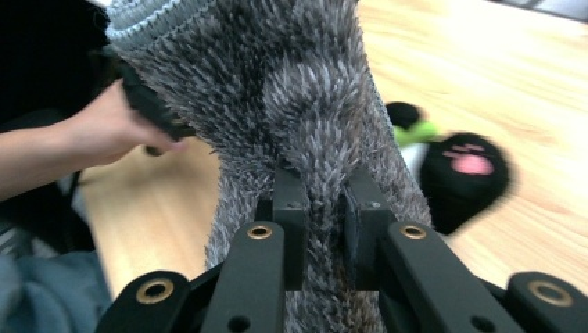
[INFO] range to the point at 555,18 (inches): 15
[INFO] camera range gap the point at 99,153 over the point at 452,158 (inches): 5
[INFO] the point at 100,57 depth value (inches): 11
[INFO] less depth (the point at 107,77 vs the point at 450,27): point at 107,77
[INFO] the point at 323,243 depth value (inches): 3
